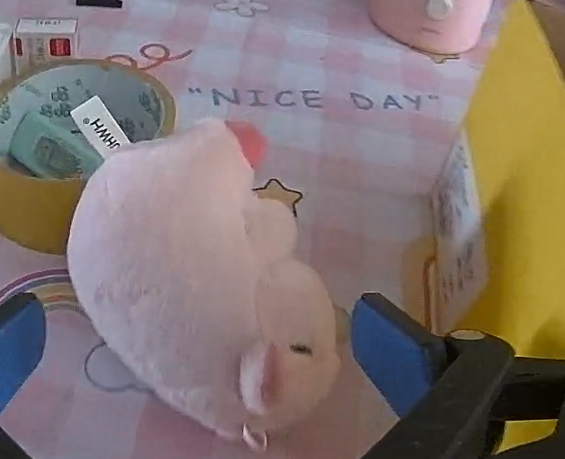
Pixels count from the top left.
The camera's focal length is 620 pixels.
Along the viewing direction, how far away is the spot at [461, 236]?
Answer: Approximately 0.253 metres.
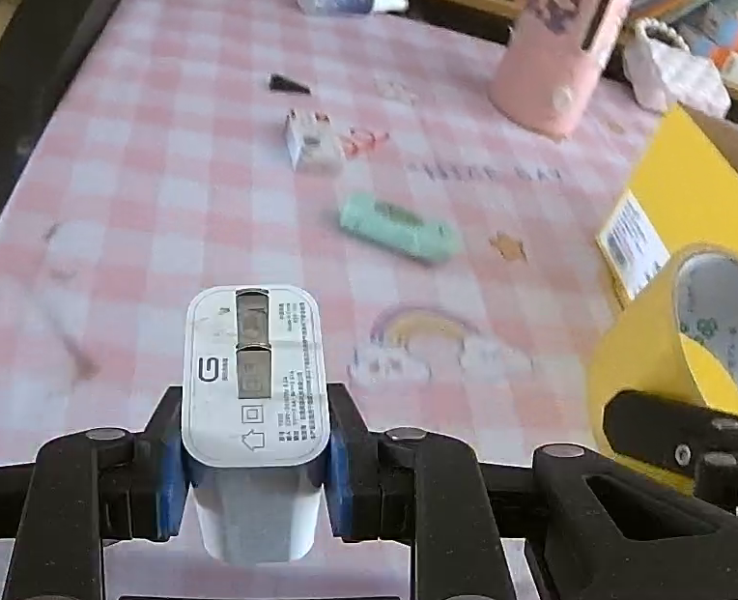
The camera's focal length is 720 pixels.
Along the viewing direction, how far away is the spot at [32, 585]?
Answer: Approximately 0.063 metres.
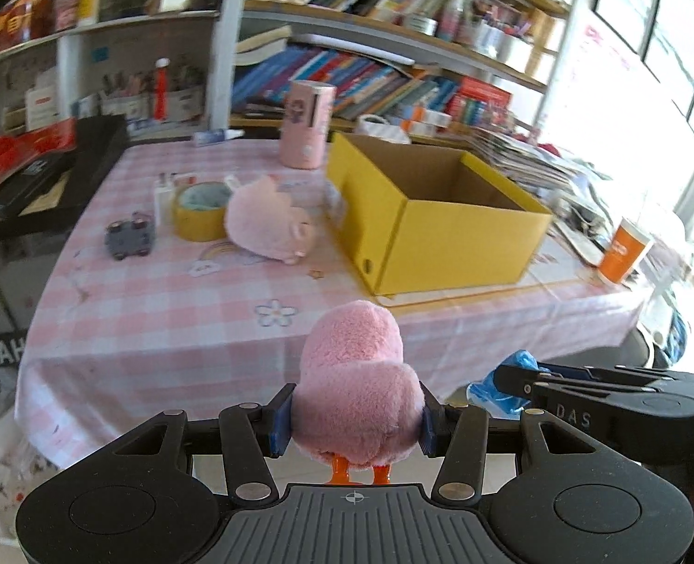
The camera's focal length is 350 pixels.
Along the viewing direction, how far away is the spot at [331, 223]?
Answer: Approximately 0.473 metres.
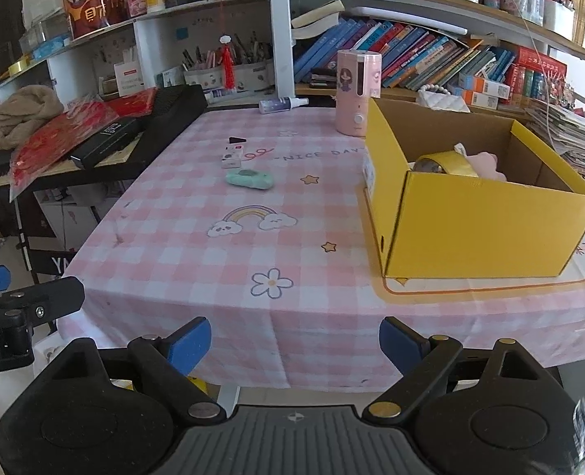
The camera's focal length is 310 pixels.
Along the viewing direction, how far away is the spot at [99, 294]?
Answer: Approximately 0.288 metres.
